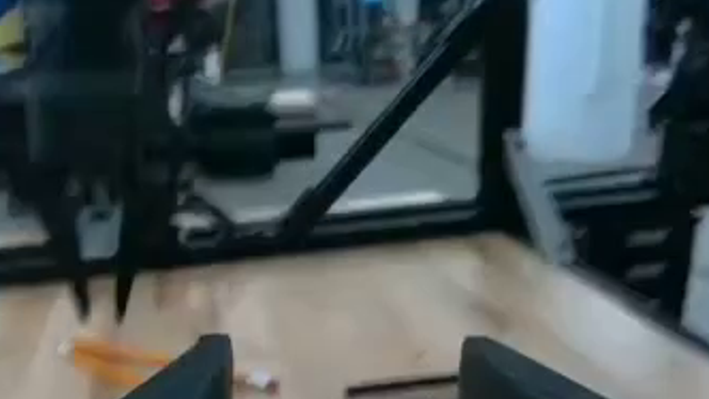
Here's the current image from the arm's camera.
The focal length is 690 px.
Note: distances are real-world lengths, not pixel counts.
Operator: Quick check: how far is the spot at x=383, y=286 from the spot at x=13, y=291? Use a full sentence.
Robot: As the crow flies, the spot at x=383, y=286 to the spot at x=13, y=291 is 35.6 cm.
Operator: Tell me the distance from the viewpoint to the spot at x=340, y=357. Use a full sentence.
Robot: The distance between the camera and the spot at x=340, y=357 comes out to 51.7 cm.
Operator: Estimate the distance from the camera to the spot at x=663, y=265. Use a full sentence.
Robot: From the lens, the spot at x=663, y=265 is about 77.5 cm away.
Operator: Check if the spot at x=340, y=289 is closer to camera than the spot at x=611, y=235. Return a boolean.
Robot: True
Operator: Range to the spot at x=492, y=278? Use a full sentence.
Robot: Seen from the camera, the spot at x=492, y=278 lies at a depth of 67.0 cm.
Operator: What is the distance between the camera and the spot at x=13, y=291? Use a full sentence.
Robot: The estimated depth of the spot at x=13, y=291 from the camera is 63.5 cm.
Operator: Estimate how far from the lens the spot at x=383, y=286 is. Use a full sentence.
Robot: The estimated depth of the spot at x=383, y=286 from the camera is 65.0 cm.
Operator: I need the actual distance from the spot at x=663, y=265 to the spot at x=492, y=278, not the on-screen one. Use a full sentence.
Robot: The distance from the spot at x=663, y=265 to the spot at x=492, y=278 is 22.7 cm.
